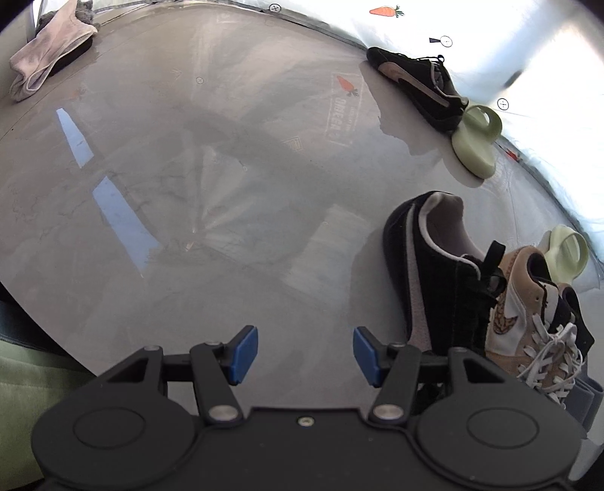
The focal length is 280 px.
Q1. Between the surface at (x=163, y=85) and the surface at (x=225, y=247), how far is it?
A1. 25.9 cm

Q2. Please tell me the depth of the surface at (x=163, y=85) as seen from the camera.
A2. 28.4 cm

Q3. closest to cam between the surface at (x=218, y=125) and the surface at (x=70, y=237)?
A3. the surface at (x=70, y=237)

Q4. i need the depth for the surface at (x=205, y=194)
A4. 24.1 cm

Q5. How far from the camera would you say the surface at (x=320, y=402) is?
A5. 20.0 cm

Q6. If you stretched a string from the surface at (x=114, y=315) straight to the surface at (x=70, y=237), how long would it be?
A6. 8.9 cm

Q7. Would you say the surface at (x=114, y=315) sits under 10 cm away from the camera? True or false?
A7. false

Q8. Tell me the distance from the viewpoint to the surface at (x=225, y=247).
A8. 22.7 cm

